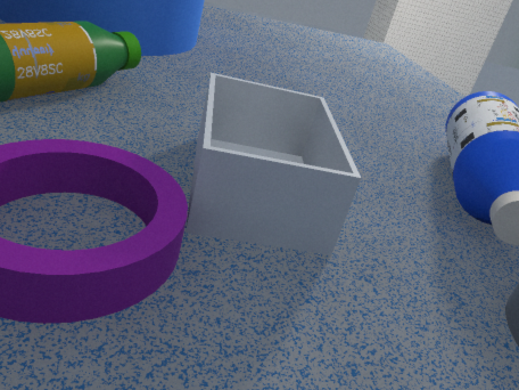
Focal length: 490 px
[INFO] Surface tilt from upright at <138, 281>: 0°
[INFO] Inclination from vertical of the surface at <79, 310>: 0°
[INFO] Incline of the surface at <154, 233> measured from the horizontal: 0°
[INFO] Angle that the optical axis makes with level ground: 30°
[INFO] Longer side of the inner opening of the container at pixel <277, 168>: 106mm
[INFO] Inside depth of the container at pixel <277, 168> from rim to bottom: 47mm
